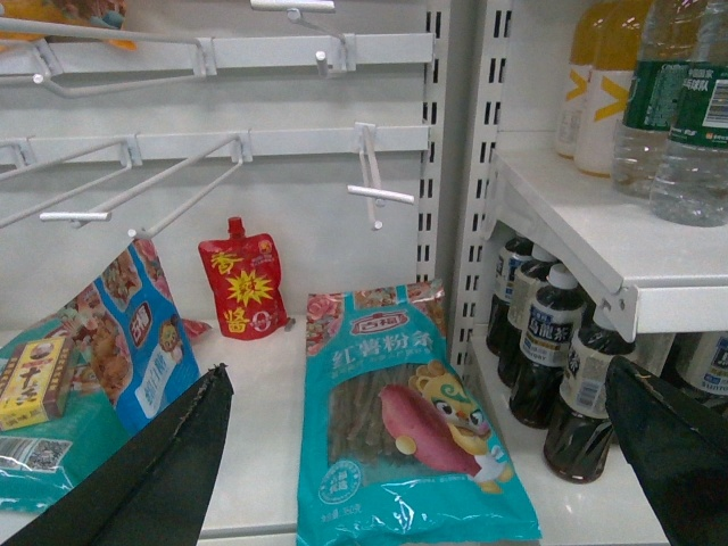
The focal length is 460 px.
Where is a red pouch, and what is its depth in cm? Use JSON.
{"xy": [241, 264], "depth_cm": 59.8}
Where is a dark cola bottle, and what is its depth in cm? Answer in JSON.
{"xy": [580, 427], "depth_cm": 45.9}
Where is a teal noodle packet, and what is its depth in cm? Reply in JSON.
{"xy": [405, 463], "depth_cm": 40.7}
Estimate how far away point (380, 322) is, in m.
0.60
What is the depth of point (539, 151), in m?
0.58
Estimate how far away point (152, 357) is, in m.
0.40
